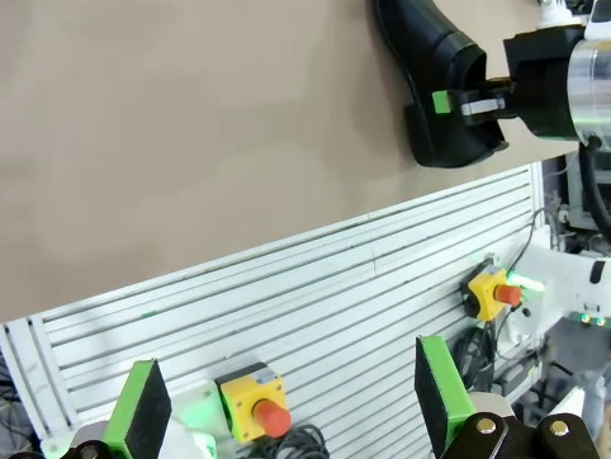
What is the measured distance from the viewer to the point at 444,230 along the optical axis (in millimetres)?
787

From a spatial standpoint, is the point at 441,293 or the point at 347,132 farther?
the point at 441,293

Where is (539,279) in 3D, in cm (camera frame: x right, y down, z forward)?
(46.9, 10.0, 83.8)

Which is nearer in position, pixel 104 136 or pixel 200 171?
pixel 104 136

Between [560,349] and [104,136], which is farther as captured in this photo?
[560,349]

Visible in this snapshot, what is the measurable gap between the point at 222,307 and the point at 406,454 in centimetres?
52.1

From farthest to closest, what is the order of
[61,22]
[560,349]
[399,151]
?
[560,349], [399,151], [61,22]

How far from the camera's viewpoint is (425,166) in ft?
1.799

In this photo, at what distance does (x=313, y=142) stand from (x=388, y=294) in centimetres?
35.8

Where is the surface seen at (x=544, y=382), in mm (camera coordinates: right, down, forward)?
(1569, 991, 2621)

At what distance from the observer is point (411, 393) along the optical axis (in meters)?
0.801

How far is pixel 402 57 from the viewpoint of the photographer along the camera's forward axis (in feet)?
1.560

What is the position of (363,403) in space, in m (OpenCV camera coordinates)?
(0.099, 0.293, 0.736)

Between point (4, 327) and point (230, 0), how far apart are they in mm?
421

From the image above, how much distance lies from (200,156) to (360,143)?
7.12 inches

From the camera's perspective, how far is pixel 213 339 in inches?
22.63

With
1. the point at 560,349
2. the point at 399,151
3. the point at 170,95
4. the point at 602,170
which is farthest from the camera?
the point at 560,349

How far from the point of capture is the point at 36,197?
1.053 ft

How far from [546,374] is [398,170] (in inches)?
108.04

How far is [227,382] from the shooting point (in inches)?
22.61

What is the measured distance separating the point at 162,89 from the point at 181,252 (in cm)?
14.4

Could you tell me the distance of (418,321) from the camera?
2.562 ft

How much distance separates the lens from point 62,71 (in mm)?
320
